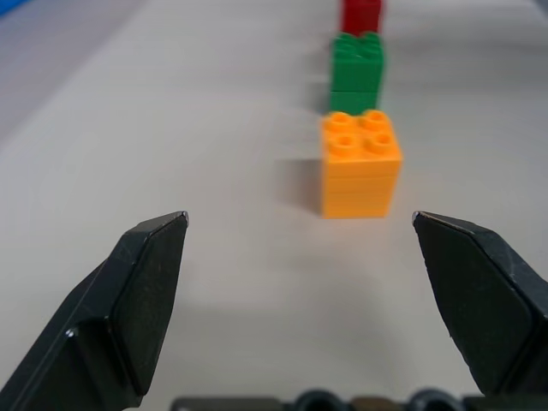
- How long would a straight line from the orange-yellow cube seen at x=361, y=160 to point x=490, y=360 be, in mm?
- 84 millimeters
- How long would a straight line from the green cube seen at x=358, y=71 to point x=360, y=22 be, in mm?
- 82 millimeters
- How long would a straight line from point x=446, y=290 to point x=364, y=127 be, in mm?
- 84 millimeters
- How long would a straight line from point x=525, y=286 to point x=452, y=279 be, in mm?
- 20 millimeters
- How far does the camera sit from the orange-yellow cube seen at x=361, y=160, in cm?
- 13.5 centimeters
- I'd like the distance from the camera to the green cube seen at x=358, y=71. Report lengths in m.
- 0.186 meters
